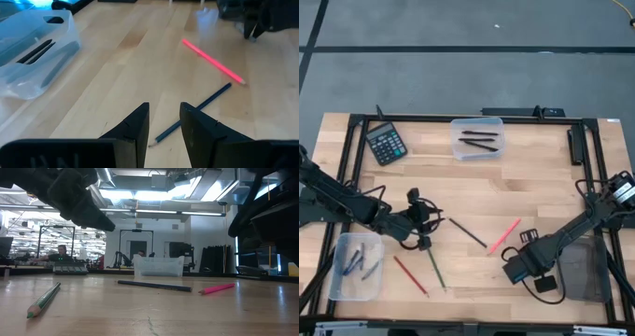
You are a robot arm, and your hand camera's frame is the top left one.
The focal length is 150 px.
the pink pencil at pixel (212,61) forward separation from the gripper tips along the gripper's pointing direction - 20.6 cm
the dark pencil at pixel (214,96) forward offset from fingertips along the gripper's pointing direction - 12.9 cm
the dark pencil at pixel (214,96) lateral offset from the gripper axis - right 9.3 cm
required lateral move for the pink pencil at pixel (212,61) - right
